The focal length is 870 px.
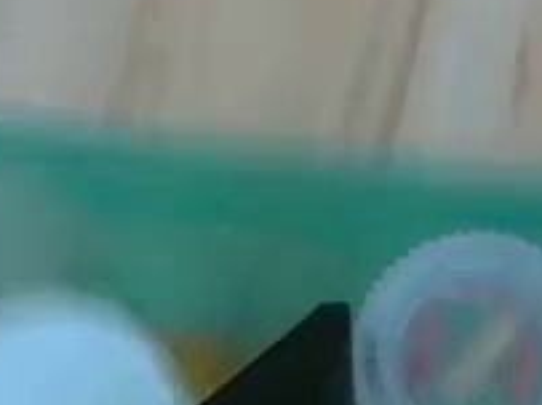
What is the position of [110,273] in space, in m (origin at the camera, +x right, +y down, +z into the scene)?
(-0.037, 0.017, 0.212)

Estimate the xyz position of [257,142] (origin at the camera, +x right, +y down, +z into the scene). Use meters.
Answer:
(-0.002, -0.014, 0.210)

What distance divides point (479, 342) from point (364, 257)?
9.0cm

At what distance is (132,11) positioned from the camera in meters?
0.23

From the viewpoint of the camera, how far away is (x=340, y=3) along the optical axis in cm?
21.1

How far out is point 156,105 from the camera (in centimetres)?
22.0

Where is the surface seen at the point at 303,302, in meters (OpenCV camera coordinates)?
(0.008, 0.023, 0.198)

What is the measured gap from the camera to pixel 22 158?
0.23m

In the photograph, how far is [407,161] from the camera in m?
0.20

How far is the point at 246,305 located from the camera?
202mm

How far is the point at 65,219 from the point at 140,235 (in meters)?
0.02

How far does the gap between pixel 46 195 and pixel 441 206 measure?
9.7cm

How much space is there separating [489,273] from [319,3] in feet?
0.40

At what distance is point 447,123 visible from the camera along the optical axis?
19.7 cm

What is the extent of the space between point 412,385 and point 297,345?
2.2 cm

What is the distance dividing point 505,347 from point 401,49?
4.46 inches

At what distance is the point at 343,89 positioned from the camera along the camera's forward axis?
206mm

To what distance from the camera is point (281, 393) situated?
0.08 meters
